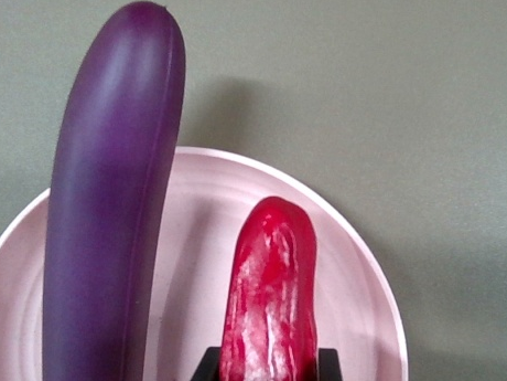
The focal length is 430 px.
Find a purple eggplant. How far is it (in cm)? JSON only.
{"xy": [116, 143], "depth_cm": 14.2}
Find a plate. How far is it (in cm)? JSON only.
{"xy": [214, 189], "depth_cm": 19.5}
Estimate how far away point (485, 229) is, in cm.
20.6
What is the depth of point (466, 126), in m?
0.204
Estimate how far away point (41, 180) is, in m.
0.212
